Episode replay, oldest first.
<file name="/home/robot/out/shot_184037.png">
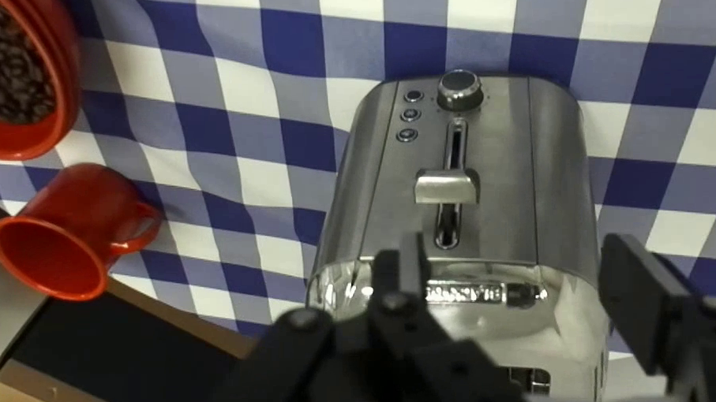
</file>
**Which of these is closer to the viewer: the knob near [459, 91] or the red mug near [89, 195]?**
The knob is in front.

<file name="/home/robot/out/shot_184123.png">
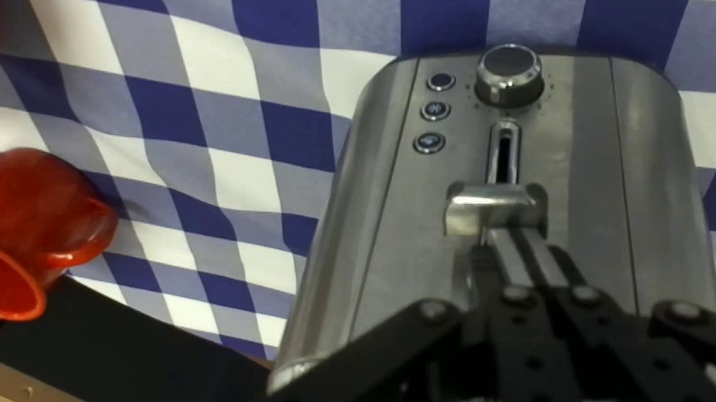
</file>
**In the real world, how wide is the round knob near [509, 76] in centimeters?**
roughly 2.4 centimetres

